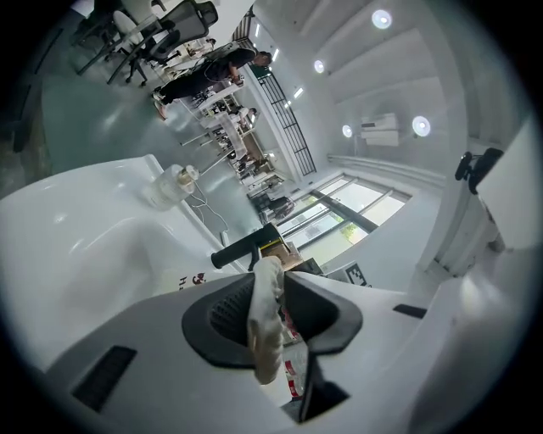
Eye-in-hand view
shallower of the surface at x=351, y=181 and the surface at x=237, y=175 - the surface at x=351, y=181
the surface at x=365, y=207 depth (from camera) - 322 centimeters
the surface at x=339, y=106 distance from lens - 409 centimeters
the surface at x=263, y=212 depth (from camera) - 526 centimeters
the surface at x=255, y=94 depth - 400 centimeters
dist the surface at x=255, y=94 to the surface at x=365, y=207 - 569 centimeters
range the surface at x=237, y=175 to the surface at x=351, y=181 - 472 centimeters
